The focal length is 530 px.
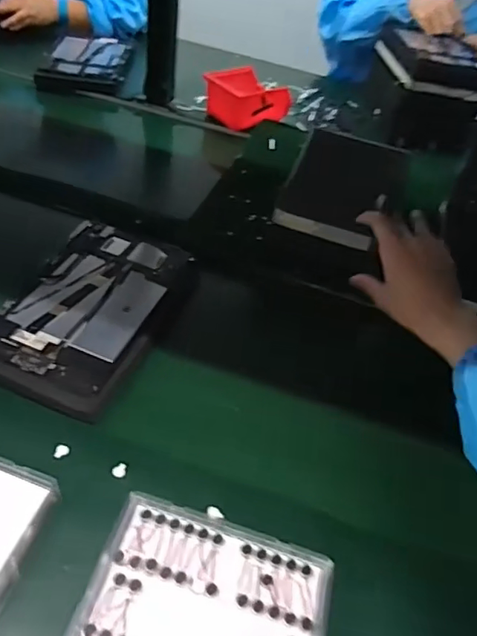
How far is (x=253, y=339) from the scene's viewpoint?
66.9cm

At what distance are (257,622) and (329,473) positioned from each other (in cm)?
24.6

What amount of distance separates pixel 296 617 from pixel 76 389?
272mm

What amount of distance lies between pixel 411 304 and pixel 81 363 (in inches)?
12.96

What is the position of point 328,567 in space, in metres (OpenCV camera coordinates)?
(0.068, 0.190, 0.419)

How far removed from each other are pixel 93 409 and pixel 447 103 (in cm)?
82.9

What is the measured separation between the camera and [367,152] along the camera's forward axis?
0.77 meters

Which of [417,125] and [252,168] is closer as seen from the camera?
[252,168]

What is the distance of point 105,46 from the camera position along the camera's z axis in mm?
1060

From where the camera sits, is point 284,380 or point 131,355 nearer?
point 131,355

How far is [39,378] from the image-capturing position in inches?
20.23

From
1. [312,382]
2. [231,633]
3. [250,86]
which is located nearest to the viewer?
[231,633]

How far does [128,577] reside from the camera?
39.8 centimetres

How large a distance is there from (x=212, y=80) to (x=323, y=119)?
0.24 m

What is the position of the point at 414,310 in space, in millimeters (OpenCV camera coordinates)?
(168, -8, 512)

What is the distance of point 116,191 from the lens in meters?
1.46

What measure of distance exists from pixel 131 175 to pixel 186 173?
1.375 feet

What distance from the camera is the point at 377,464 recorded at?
61.6cm

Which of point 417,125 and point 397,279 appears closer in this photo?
point 397,279

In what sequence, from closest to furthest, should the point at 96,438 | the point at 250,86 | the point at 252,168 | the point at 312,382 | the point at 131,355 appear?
the point at 96,438
the point at 131,355
the point at 312,382
the point at 252,168
the point at 250,86

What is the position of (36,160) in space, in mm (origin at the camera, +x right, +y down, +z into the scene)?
(-515, -402, 1318)

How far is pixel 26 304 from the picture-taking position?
0.57 metres

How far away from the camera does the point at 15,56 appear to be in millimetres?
1169
